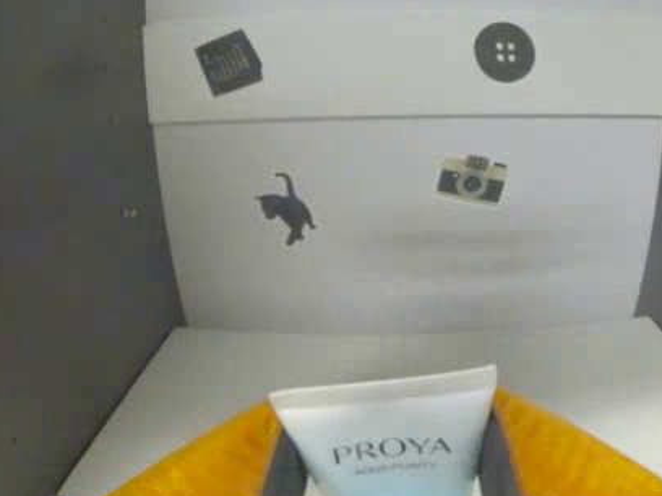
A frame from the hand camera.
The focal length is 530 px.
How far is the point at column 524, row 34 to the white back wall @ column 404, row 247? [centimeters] Best guess: 18.3 cm.
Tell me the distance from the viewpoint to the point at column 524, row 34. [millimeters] Approximately 298 mm.
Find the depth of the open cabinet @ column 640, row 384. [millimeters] Estimated at 259 mm.
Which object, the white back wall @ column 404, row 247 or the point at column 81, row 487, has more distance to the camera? the white back wall @ column 404, row 247
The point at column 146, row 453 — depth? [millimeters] About 242 mm from the camera.
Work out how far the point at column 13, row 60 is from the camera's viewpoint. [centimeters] 18.9 cm, roughly.
